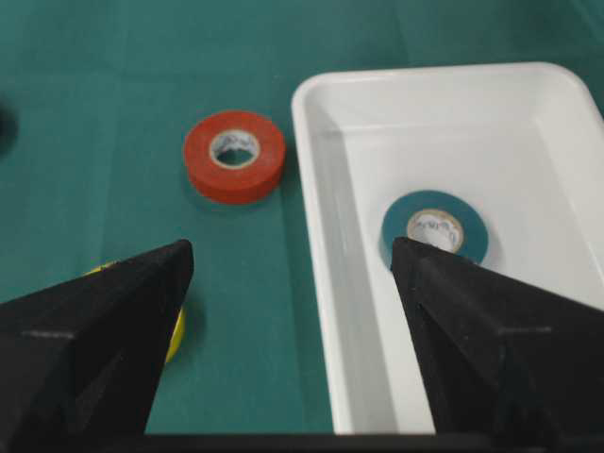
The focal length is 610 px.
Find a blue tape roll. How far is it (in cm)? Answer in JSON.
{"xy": [432, 217], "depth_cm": 41.6}
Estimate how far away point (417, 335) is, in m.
0.13
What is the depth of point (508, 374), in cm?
8.6
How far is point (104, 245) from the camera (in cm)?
43.1
